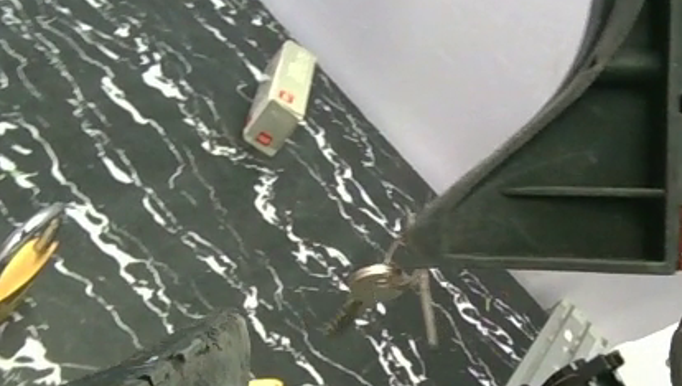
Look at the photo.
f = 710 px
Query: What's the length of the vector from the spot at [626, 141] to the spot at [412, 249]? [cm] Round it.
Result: 7 cm.
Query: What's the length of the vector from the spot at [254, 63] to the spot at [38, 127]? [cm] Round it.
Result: 27 cm.
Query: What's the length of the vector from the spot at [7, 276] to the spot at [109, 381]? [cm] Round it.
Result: 33 cm.
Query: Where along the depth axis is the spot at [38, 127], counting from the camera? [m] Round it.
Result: 0.56 m.
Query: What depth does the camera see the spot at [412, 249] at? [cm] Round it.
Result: 22 cm.
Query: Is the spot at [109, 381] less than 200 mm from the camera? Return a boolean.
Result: True
